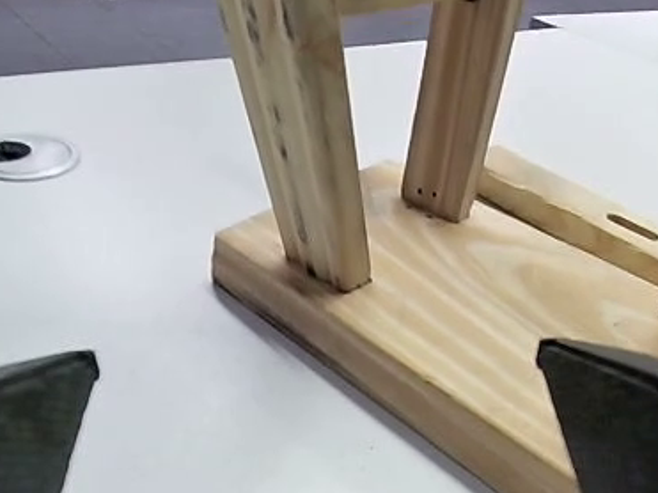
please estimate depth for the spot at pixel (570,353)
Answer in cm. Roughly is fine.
Approx. 9 cm

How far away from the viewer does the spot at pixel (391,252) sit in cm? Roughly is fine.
Approx. 26 cm

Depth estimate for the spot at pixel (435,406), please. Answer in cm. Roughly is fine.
Approx. 19 cm

